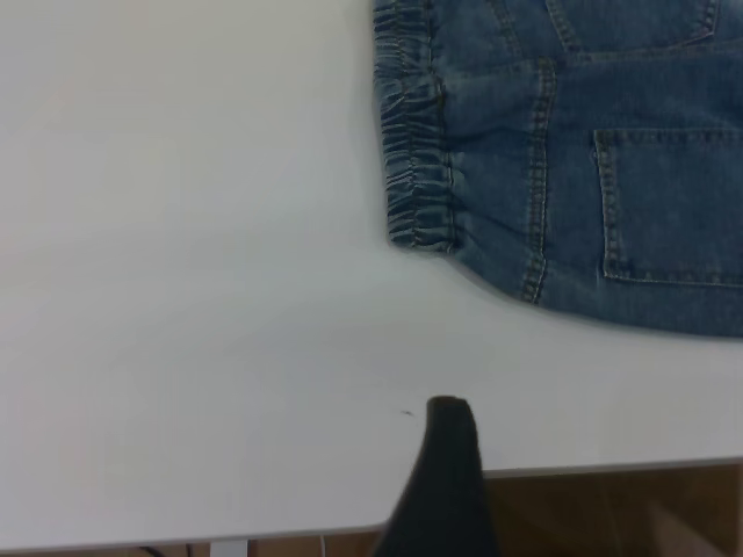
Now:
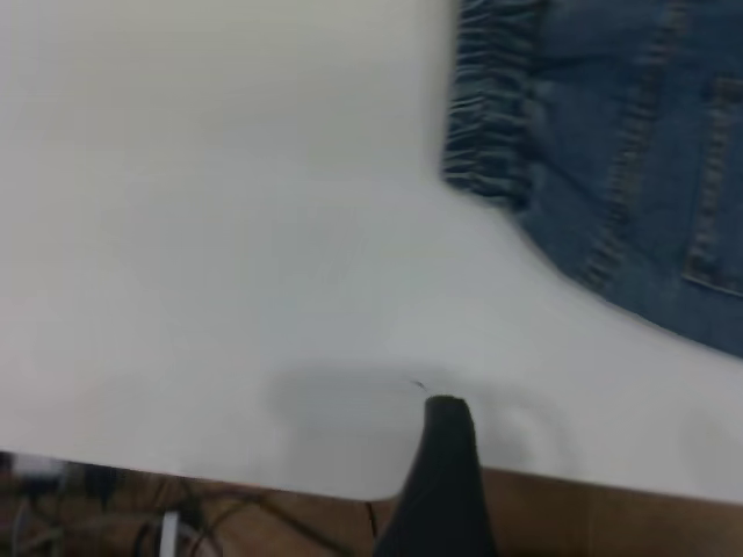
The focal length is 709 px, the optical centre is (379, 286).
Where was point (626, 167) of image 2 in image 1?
[537, 205]
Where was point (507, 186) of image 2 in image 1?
[444, 232]
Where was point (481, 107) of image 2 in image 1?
[411, 178]
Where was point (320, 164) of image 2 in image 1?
[298, 256]
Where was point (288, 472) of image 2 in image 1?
[307, 507]
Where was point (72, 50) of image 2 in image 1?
[92, 211]
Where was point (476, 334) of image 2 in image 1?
[451, 362]
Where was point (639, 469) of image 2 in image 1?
[618, 446]
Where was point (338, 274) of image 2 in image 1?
[326, 335]
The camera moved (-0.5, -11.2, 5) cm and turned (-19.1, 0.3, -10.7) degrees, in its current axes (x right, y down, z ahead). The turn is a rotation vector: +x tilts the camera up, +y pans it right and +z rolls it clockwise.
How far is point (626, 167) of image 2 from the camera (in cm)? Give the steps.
Same point in image 1: (537, 205)
Lens distortion: small
Without the rotation = (537, 205) rotated by (19.1, -0.3, 10.7) degrees = (585, -17)
Shift in y = -17 − 167 = -184 px
Pixels from centre = -17 − 286 = -303 px
Depth = (focal length × move down − pixels from centre × move ahead) ÷ shift = (709 × (-11.2) − (-303) × 5) ÷ (-184) = (-7940.8 − (-1515)) ÷ (-184) = -6425.8 ÷ (-184) = 34.9 cm
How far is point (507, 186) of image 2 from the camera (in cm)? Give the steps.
Same point in image 1: (444, 232)
Lens distortion: small
Without the rotation = (444, 232) rotated by (19.1, -0.3, 10.7) degrees = (479, -6)
Shift in y = -6 − 186 = -192 px
Pixels from centre = -6 − 286 = -292 px
Depth = (focal length × move down − pixels from centre × move ahead) ÷ shift = (709 × (-11.2) − (-292) × 5) ÷ (-192) = (-7940.8 − (-1460)) ÷ (-192) = -6480.8 ÷ (-192) = 33.8 cm
